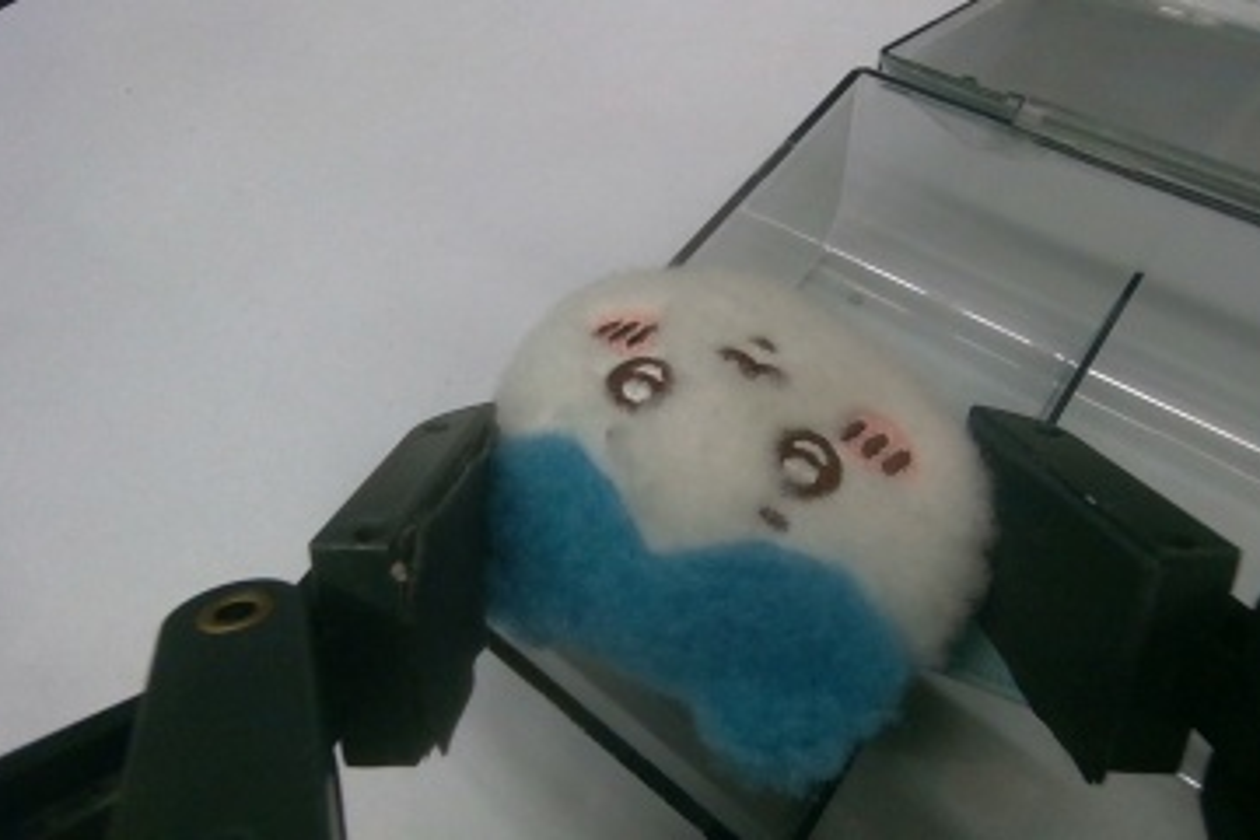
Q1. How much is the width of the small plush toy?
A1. About 54mm.

